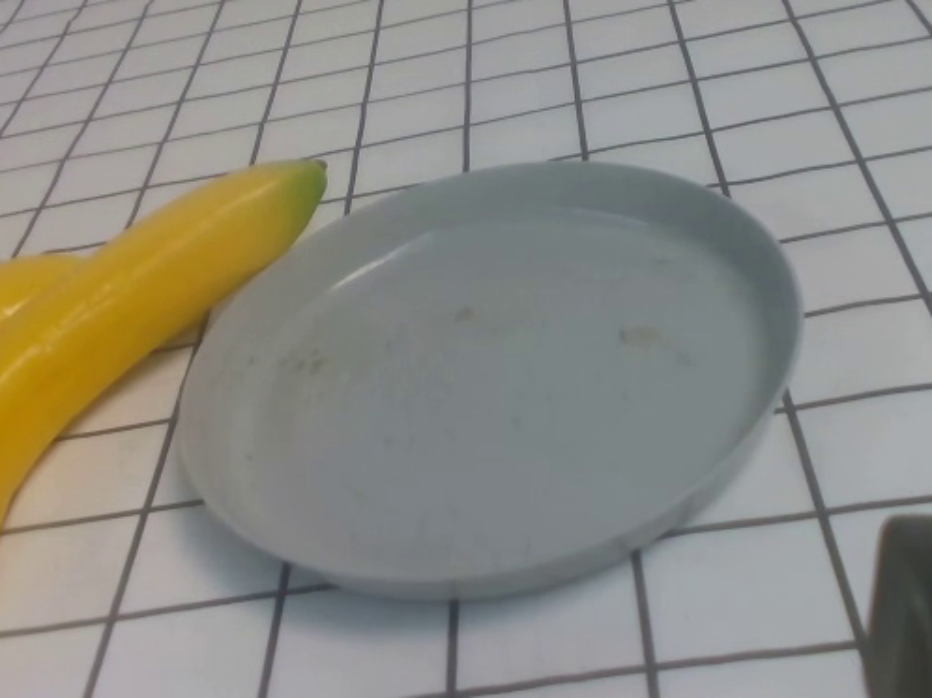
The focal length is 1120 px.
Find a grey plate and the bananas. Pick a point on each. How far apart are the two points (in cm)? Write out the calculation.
Grey plate: at (496, 369), depth ≈ 34.4 cm
Bananas: at (103, 322), depth ≈ 35.2 cm
Gap in the image plane ≈ 12.3 cm
Depth gap = 35.2 - 34.4 = 0.8 cm
Total distance = √(gap in the image plane² + depth gap²) = √(12.3² + 0.8²) = 12.3 cm
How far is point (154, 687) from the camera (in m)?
0.282
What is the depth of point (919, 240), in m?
0.356
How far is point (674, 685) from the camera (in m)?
0.254
